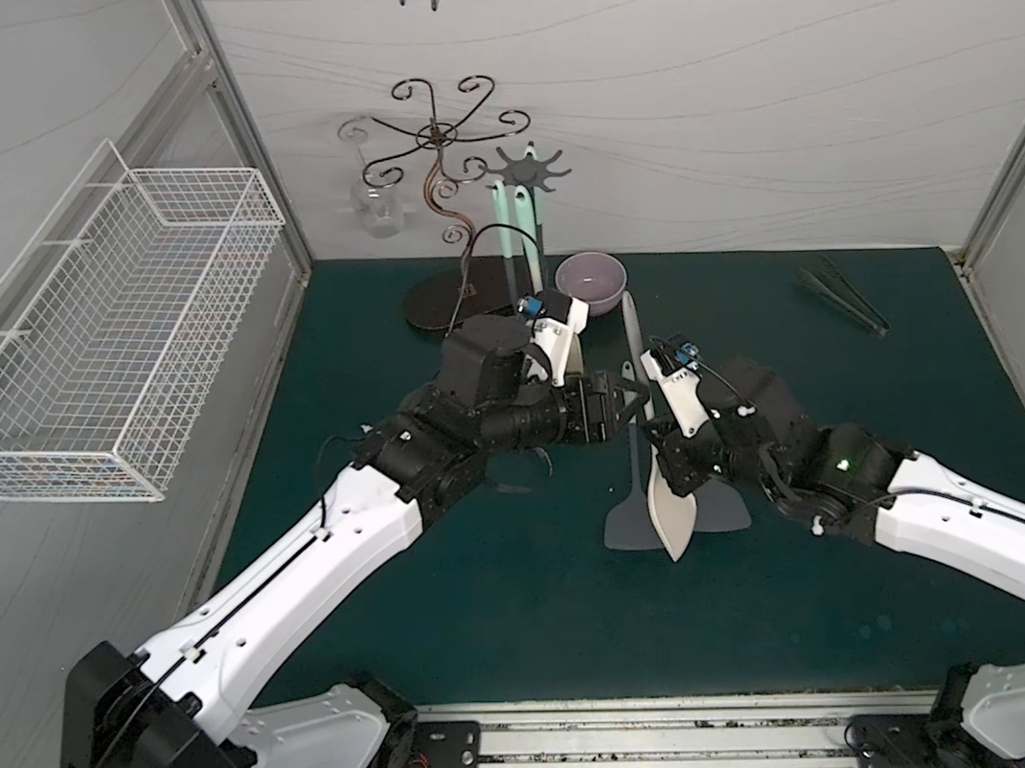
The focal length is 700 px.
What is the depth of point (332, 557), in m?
0.468
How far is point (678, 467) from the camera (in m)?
0.664
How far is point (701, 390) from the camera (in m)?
0.587
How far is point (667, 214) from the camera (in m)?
1.219
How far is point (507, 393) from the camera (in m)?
0.582
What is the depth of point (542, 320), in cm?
65.8
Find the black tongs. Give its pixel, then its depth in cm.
(864, 313), 115.9 cm
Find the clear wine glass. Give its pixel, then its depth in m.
(373, 204), 1.007 m
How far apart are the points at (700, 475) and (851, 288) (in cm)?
63.3
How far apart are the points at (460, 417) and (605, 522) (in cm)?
39.4
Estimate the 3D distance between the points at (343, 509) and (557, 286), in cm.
66.7
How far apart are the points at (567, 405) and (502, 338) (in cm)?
11.1
